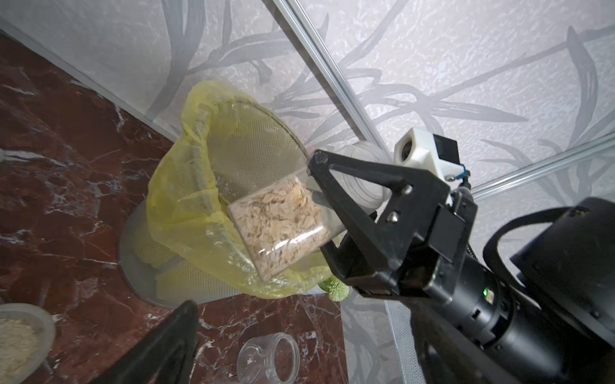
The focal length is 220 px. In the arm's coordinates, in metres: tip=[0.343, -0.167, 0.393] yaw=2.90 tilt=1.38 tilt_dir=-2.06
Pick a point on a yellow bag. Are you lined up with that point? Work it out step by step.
Yellow bag: at (173, 205)
Where the gripper would land, going straight down: (63, 382)
Offset right in the picture ≈ -0.042 m, after correcting for the viewing angle (in raw pixels, the point is right of the landing spot)
Offset up in the picture ≈ 0.096 m
Picture right, in the arm's axes = (cos(yaw), sin(yaw)) = (cos(2.90), sin(2.90)) = (-0.971, 0.239)
Picture up, in the arm's axes = (-sin(yaw), cos(yaw)) = (-0.239, -0.971)
Move = offset right · picture right + offset up · picture up = -0.042 · (-0.971, 0.239) + 0.096 · (-0.239, -0.971) = (0.018, -0.103) m
New position = tip + move = (0.343, -0.167) + (0.018, -0.103) = (0.361, -0.270) m
Length of the move = √(0.018² + (-0.103)²) = 0.105 m
Lined up (within 0.02 m)? 0.105 ≥ 0.02, so no
